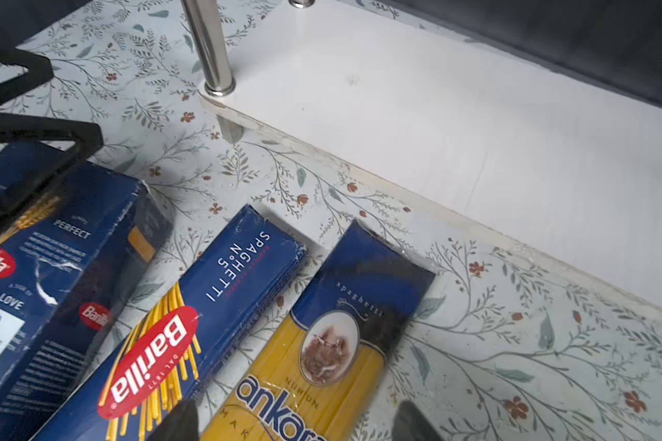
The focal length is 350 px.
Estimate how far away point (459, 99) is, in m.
0.325
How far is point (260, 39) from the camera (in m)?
0.372
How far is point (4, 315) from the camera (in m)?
0.223
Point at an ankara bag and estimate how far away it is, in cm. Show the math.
Pixel: (302, 339)
Edges: (249, 367), (353, 426)
Apparent size = √((353 - 249)² + (426 - 367)²) = 120 px
True size ≈ 8.4 cm
Depth = focal length · true size / apparent size = 350 · 8.4 / 120 = 24.5 cm
